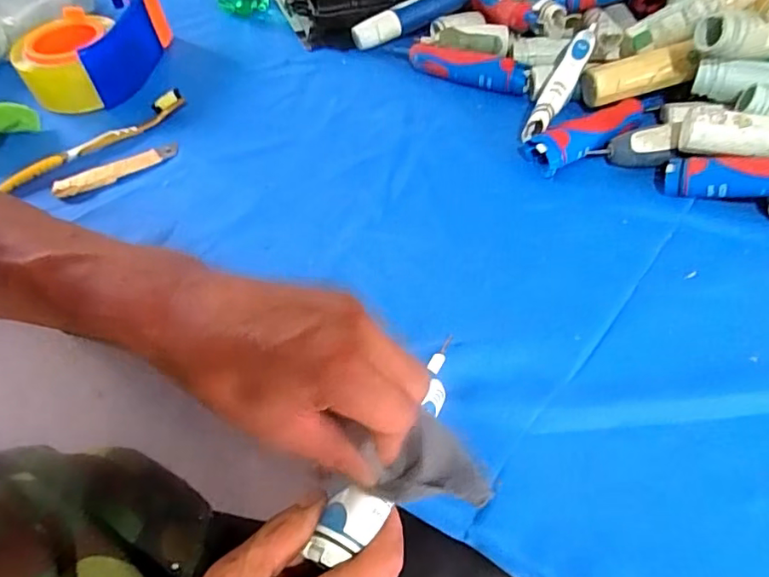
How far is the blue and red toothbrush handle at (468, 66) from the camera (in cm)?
56.0
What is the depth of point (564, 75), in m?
0.491
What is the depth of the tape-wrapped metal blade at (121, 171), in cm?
49.2
